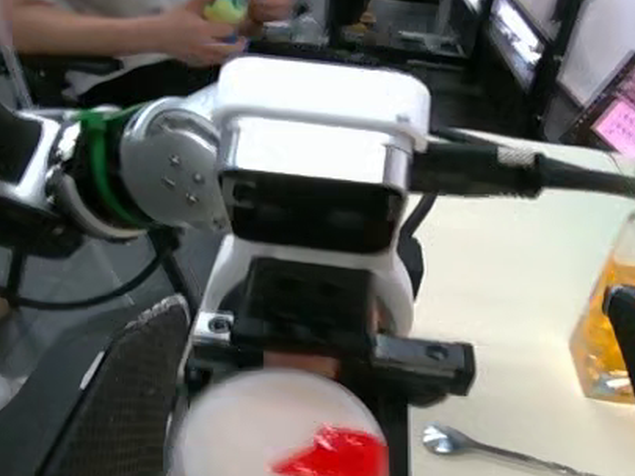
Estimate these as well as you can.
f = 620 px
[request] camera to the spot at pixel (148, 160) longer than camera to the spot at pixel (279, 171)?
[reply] Yes
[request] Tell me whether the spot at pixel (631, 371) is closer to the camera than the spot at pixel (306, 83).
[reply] Yes
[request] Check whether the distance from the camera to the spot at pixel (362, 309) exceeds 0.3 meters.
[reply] No
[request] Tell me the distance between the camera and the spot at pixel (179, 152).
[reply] Approx. 0.274 meters
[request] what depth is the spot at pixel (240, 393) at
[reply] Approx. 0.108 meters
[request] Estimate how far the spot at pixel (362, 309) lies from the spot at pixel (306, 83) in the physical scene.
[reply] Approx. 0.055 meters
